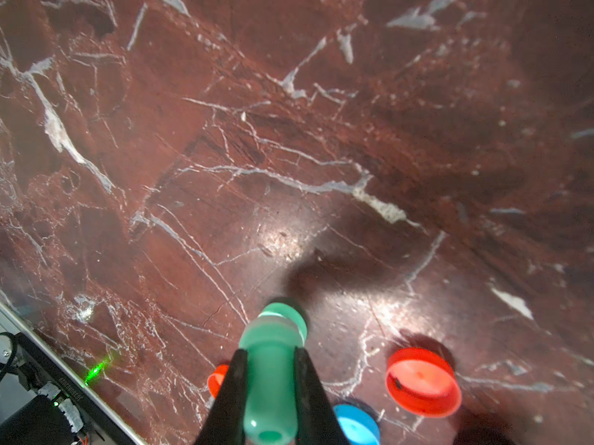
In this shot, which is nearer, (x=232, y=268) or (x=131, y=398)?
(x=232, y=268)

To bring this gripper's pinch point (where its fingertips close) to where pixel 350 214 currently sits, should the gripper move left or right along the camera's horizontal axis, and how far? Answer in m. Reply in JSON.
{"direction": "right", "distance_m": 0.031}

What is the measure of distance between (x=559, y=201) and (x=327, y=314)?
0.287 feet

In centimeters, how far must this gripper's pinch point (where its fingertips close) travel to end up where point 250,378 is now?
1.7

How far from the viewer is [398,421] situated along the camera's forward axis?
0.421 feet

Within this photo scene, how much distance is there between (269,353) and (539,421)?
0.347ft

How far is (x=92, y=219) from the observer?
159 mm

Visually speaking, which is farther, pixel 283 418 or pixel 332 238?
pixel 332 238

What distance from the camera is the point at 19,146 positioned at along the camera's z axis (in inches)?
6.40

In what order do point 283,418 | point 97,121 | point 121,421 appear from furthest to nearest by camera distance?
1. point 121,421
2. point 97,121
3. point 283,418

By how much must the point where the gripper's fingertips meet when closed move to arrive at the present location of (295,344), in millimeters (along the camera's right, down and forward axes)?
(10, -6, 1)

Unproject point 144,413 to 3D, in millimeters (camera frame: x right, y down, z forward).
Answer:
(-141, 165, 218)

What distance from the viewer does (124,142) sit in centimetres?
12.9

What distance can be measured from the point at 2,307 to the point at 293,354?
40.4 cm

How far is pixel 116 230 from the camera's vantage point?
0.155 meters

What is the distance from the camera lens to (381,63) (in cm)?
8.5

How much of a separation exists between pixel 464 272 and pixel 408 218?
0.026m

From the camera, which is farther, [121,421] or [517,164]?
[121,421]

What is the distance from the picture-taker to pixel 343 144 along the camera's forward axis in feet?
0.316

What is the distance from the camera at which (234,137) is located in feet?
0.356

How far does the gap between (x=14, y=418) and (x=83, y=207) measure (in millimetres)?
240

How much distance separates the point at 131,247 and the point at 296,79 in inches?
5.57

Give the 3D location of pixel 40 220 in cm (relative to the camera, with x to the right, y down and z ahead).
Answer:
(-21.1, -0.2, 18.2)

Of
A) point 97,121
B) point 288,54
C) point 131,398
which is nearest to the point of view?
point 288,54

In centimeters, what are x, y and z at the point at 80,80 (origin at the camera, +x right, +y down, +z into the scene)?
(-12.2, -7.5, 12.6)

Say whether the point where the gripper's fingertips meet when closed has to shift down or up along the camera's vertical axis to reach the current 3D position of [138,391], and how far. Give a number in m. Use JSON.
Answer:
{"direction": "down", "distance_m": 0.092}

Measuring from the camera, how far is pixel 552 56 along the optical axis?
0.074m
